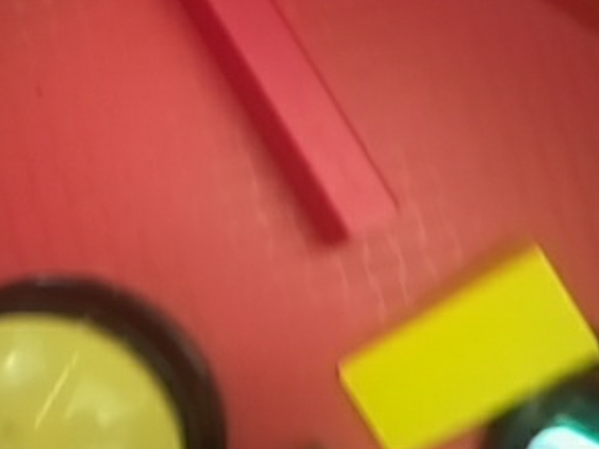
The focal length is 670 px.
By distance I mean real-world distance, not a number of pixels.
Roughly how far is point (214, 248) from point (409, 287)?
5.4cm

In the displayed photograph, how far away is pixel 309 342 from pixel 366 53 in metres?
0.081

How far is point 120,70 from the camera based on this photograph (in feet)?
0.593

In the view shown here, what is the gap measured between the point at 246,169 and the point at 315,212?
2.4 centimetres

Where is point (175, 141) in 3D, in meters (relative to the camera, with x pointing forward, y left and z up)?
(0.180, 0.033, 0.022)

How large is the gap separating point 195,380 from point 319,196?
0.054m

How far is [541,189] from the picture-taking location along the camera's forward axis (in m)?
0.188

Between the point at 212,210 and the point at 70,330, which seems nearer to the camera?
the point at 70,330

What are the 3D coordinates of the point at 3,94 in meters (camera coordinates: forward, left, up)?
(0.177, 0.079, 0.035)

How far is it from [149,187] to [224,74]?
37 millimetres

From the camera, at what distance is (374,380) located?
17.3cm

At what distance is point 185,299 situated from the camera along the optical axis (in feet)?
0.580

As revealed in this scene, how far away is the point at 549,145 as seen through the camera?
0.190m

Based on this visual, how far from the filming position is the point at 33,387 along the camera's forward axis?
141 mm

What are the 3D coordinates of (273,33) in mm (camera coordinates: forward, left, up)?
(156, 6, 44)

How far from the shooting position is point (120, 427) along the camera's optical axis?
14.2 centimetres

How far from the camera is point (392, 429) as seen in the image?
6.81 inches

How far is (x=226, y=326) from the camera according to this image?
0.177 meters

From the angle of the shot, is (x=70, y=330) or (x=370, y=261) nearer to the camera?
(x=70, y=330)

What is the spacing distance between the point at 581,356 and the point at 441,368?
0.112ft

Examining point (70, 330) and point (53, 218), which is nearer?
point (70, 330)
